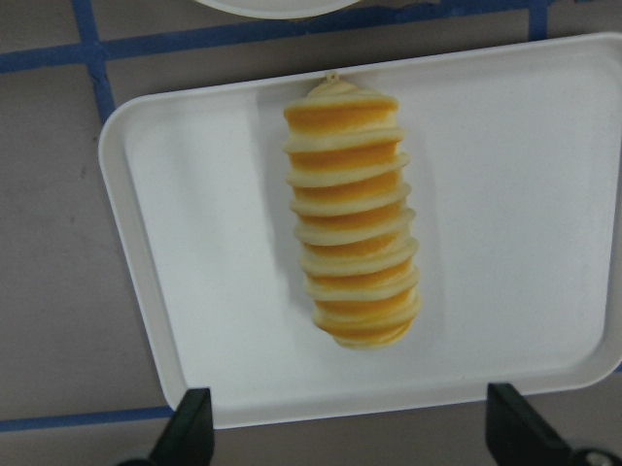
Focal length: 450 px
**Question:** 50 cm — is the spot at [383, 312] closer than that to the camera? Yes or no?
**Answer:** yes

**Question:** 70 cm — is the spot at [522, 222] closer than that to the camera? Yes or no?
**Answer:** yes

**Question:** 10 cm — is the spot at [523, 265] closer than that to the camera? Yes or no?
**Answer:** no

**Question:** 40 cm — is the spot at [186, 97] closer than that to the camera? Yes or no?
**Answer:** yes

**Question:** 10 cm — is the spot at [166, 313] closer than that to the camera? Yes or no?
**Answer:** no

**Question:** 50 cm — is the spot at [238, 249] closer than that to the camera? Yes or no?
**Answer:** yes

